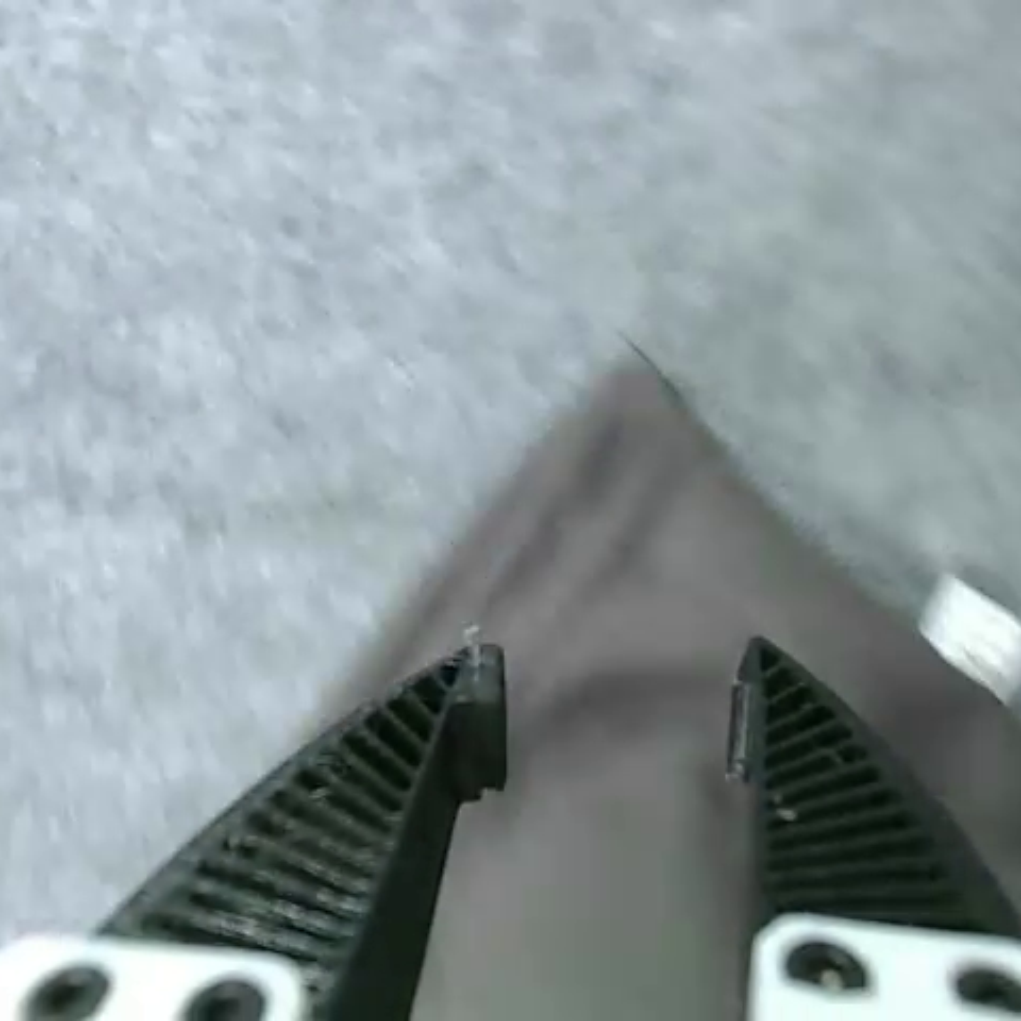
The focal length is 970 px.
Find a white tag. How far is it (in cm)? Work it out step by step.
Location: (977, 634)
Edge pixels: (954, 667), (999, 605)
Size in the image = sqrt((999 - 954)^2 + (667 - 605)^2) = 77 px
True size ≈ 1.3 cm
Depth = focal length * true size / size in the image = 970 * 1.3 / 77 = 16.4 cm
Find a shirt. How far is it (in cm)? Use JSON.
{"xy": [620, 554], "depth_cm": 16.9}
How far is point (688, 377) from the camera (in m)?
0.159
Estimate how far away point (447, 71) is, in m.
0.148
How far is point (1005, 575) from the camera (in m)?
0.166
